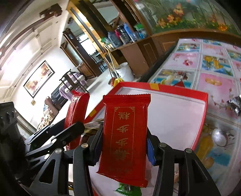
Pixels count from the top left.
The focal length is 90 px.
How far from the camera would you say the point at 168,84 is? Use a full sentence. In camera coordinates, the point at 168,84 has a depth of 9.4 inches.
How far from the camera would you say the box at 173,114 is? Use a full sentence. In camera coordinates, the box at 173,114 has a depth of 6.1 inches.
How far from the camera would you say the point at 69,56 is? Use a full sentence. In camera coordinates, the point at 69,56 has a depth of 151.3 inches.
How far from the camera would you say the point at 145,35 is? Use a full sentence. In camera coordinates, the point at 145,35 has a depth of 42.8 inches.
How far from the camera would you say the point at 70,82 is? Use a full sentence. In camera coordinates, the point at 70,82 has a depth of 92.7 inches.
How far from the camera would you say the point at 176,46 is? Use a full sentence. In camera coordinates, the point at 176,46 has a depth of 15.0 inches.
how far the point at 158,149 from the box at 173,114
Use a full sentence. A straight line from the point at 158,149 to the box at 173,114 would be 4.2 inches long.
